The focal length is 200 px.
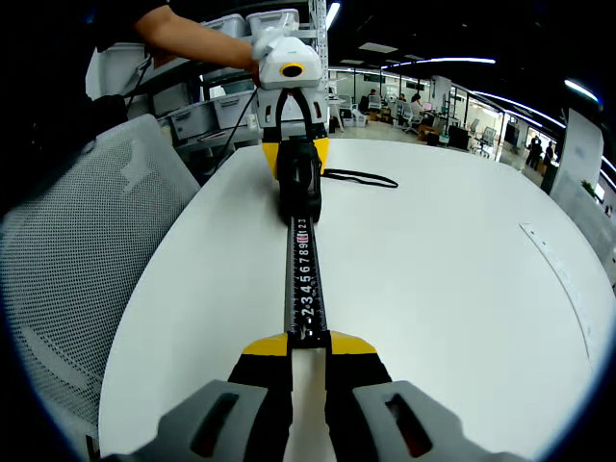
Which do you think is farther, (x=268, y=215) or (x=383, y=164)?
(x=383, y=164)

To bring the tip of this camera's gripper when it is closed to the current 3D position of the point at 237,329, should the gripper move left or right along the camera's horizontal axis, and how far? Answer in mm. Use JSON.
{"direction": "left", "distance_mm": 60}

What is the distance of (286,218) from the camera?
23.2cm

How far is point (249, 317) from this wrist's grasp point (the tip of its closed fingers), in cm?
5.5

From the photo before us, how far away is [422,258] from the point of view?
0.182 meters

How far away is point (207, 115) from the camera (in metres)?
1.063

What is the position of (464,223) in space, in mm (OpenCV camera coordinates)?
(211, -20, 223)

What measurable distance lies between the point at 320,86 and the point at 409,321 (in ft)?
0.955

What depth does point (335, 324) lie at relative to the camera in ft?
0.451

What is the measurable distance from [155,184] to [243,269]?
0.785 ft

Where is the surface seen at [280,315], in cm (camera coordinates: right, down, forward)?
(-2.4, 5.8, 14.5)

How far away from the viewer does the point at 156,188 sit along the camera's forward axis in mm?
257

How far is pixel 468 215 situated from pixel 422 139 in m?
4.451

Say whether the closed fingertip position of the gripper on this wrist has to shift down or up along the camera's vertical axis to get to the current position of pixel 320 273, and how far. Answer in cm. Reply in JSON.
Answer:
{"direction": "up", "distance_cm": 3.1}

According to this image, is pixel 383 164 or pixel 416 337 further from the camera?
pixel 383 164

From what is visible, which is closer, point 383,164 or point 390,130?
point 383,164

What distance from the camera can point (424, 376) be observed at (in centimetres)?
9.8

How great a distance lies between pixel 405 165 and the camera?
1.255ft

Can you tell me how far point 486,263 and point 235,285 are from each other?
0.267m

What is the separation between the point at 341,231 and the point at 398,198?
0.118 metres

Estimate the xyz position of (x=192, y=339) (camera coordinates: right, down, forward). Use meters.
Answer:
(-0.093, 0.079, 0.125)

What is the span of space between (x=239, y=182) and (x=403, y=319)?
1.064 ft

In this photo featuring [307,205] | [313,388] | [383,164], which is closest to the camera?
[313,388]

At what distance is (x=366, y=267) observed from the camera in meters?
0.178

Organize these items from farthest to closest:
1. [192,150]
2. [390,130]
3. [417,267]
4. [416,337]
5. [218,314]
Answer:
1. [390,130]
2. [192,150]
3. [417,267]
4. [218,314]
5. [416,337]

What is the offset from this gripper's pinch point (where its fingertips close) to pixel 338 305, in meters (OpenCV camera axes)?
(0.016, -0.010, 0.024)

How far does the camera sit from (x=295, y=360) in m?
0.118
